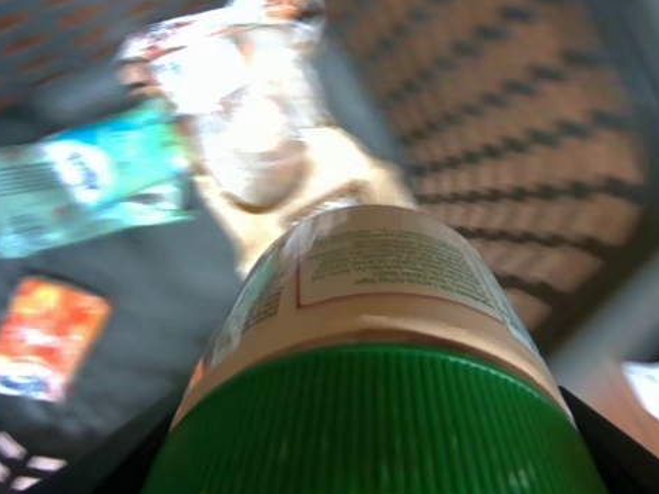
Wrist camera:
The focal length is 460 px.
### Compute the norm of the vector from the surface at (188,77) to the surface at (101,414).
about 25.3 centimetres

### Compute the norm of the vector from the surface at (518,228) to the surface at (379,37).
about 17.2 centimetres

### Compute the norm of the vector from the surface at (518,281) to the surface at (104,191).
about 26.3 centimetres

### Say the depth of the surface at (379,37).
about 33.3 centimetres

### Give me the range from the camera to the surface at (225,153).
about 35.3 centimetres

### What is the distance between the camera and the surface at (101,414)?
about 35.6 centimetres

